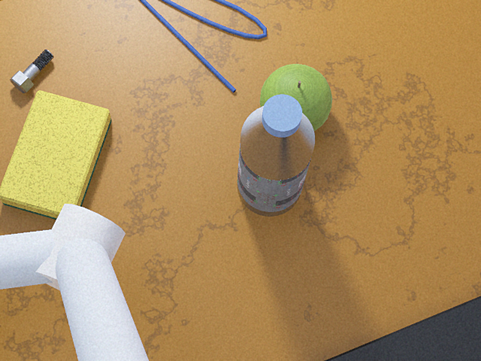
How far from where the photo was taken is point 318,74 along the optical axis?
862 mm

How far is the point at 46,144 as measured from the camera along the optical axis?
86.2 centimetres

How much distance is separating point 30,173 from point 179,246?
0.149 m

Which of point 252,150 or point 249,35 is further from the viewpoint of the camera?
point 249,35

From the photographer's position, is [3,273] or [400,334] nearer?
[3,273]

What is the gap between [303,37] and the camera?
3.055 ft

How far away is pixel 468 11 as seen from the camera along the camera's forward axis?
0.945 m

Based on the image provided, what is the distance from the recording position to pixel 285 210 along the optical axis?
86.7 cm

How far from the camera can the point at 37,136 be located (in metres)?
0.864

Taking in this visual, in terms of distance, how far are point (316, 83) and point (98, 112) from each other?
0.203 metres

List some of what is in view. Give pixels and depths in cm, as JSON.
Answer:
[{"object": "bolt", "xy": [31, 72], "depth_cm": 89.5}, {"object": "bottle", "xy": [274, 156], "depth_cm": 74.3}]

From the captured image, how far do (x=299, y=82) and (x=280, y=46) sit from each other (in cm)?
10.2

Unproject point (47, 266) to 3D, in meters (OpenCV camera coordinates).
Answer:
(-0.148, 0.066, 0.727)

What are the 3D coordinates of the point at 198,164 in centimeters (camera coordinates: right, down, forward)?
(-3.9, -1.5, 88.7)

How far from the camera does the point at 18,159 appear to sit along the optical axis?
85.7cm

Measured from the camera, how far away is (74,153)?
86.0 centimetres

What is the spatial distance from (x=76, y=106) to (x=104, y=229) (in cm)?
17.7

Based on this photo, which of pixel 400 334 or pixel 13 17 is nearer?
pixel 400 334
